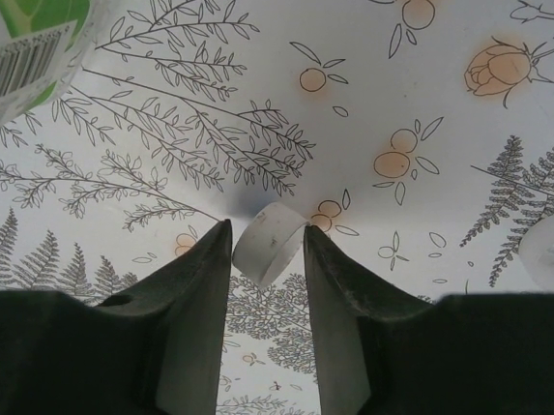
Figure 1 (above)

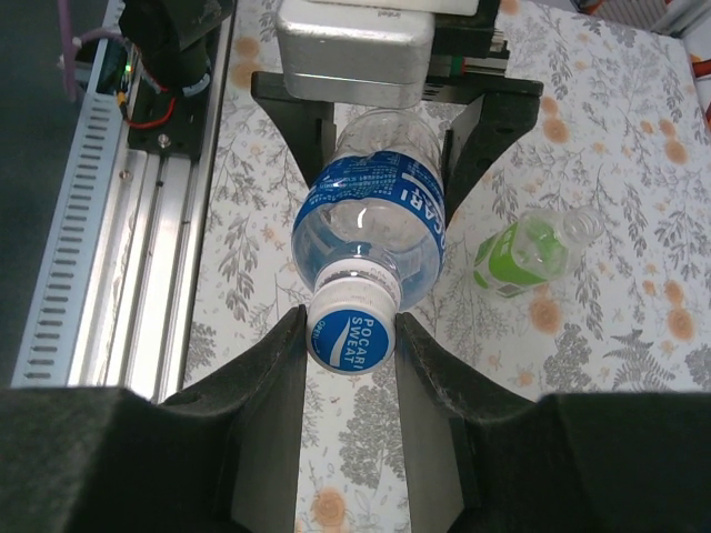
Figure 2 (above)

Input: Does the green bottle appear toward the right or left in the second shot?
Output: right
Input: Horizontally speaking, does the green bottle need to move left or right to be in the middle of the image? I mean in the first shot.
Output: right
